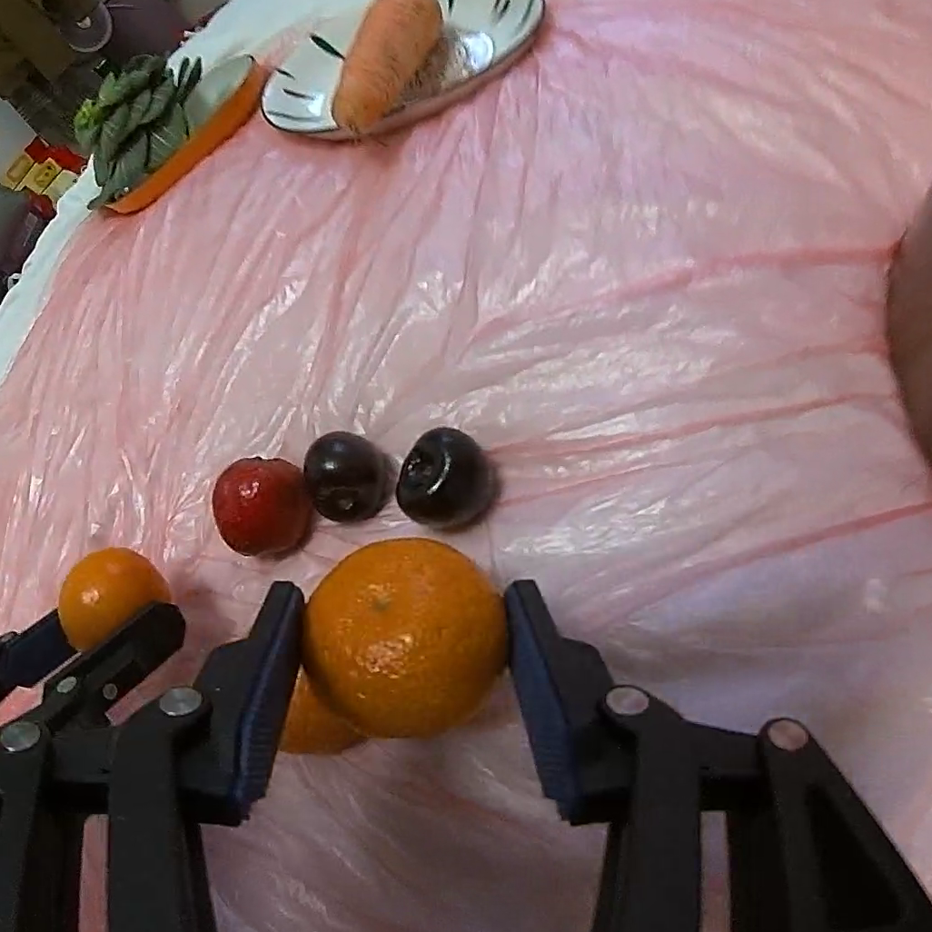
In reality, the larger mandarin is 0.04m wide.
